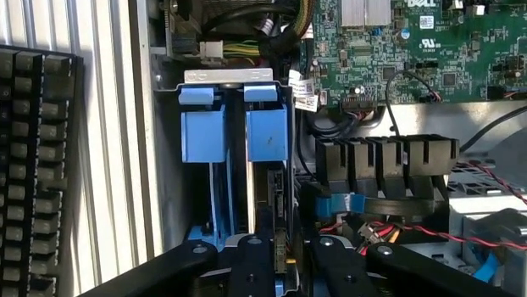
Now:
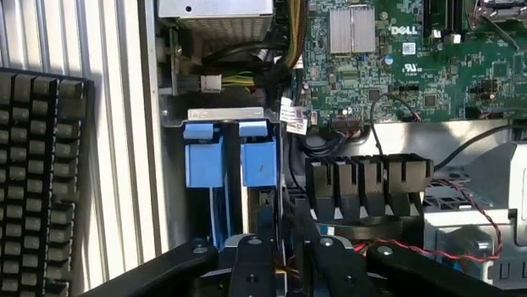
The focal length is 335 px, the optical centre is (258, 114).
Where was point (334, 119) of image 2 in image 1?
[345, 99]
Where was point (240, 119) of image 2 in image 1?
[245, 82]
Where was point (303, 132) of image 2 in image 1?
[313, 110]
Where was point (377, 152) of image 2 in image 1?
[393, 133]
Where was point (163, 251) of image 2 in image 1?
[155, 238]
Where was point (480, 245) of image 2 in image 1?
[522, 231]
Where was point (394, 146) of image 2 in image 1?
[410, 128]
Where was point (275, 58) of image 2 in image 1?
[282, 27]
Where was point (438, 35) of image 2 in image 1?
[460, 5]
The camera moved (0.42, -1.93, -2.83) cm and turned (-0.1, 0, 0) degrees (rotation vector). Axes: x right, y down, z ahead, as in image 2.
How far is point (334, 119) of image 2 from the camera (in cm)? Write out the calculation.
Match in image 1: (345, 99)
Lens distortion: small
With the camera's turn undone = (345, 99) rotated by (0.1, 0, 0) degrees = (345, 98)
Disparity in y = 98 - 119 = -21 px
Pixels from centre = 98 - 114 = -16 px
Depth = (focal length × move down - pixels from centre × move ahead) / disparity = (335 × (-1.93) - (-16) × (-2.83)) / (-21) = (-646.55 - 45.28) / (-21) = -691.83 / (-21) = 32.9 cm
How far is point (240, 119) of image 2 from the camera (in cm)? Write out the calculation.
Match in image 1: (245, 82)
Lens distortion: small
With the camera's turn undone = (245, 82) rotated by (0.1, 0, 0) degrees = (245, 81)
Disparity in y = 81 - 119 = -38 px
Pixels from centre = 81 - 114 = -33 px
Depth = (focal length × move down - pixels from centre × move ahead) / disparity = (335 × (-1.93) - (-33) × (-2.83)) / (-38) = (-646.55 - 93.39) / (-38) = -739.94 / (-38) = 19.5 cm
